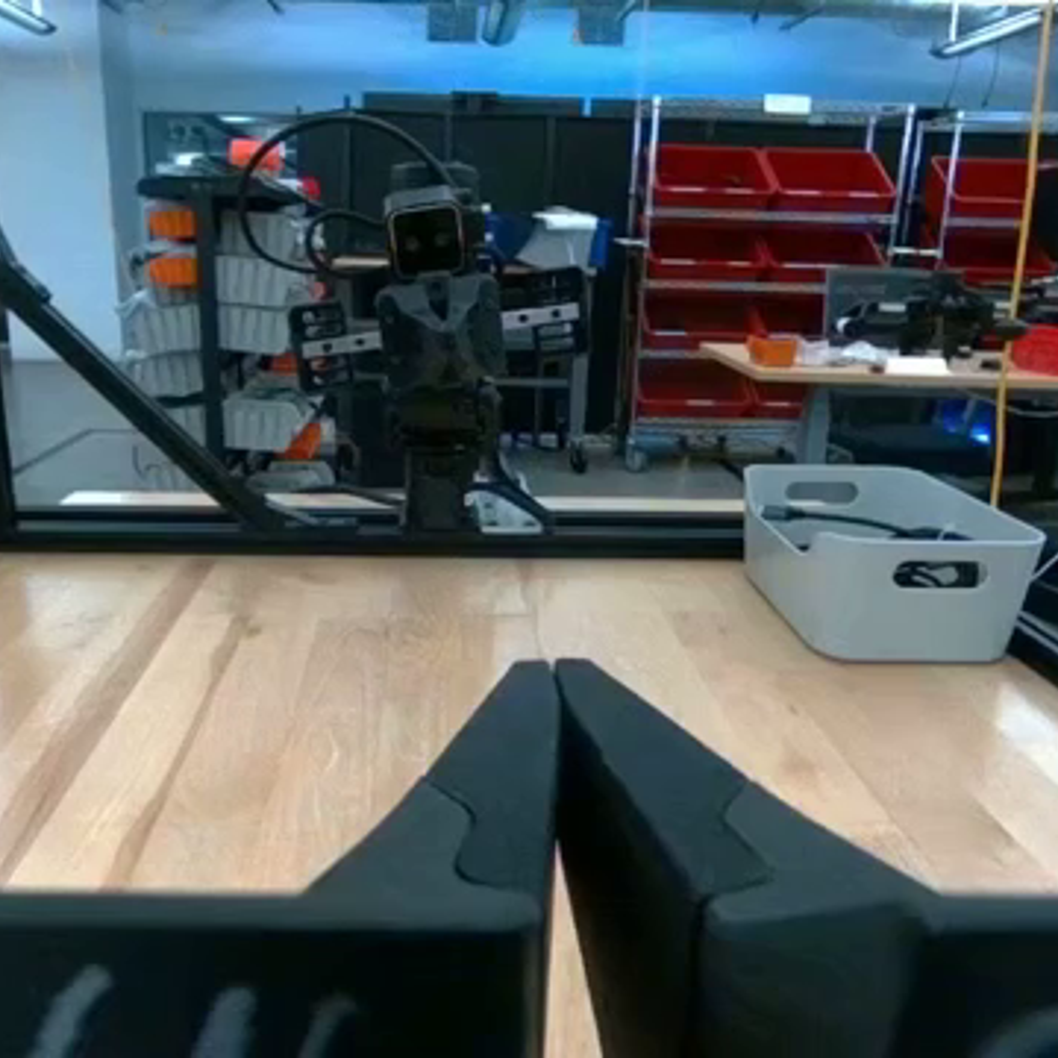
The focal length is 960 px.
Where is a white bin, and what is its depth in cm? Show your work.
Position in the image: (865, 618)
Edge pixels: (747, 564), (1035, 564)
Span in the image = 1035 - 747 = 288 px
True span: about 18.1 cm
Distance = focal length * true span / span in the image = 960 * 18.1 / 288 = 60.3 cm
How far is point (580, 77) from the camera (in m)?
4.620
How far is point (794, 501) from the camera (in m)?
0.730
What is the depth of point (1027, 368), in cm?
257.5
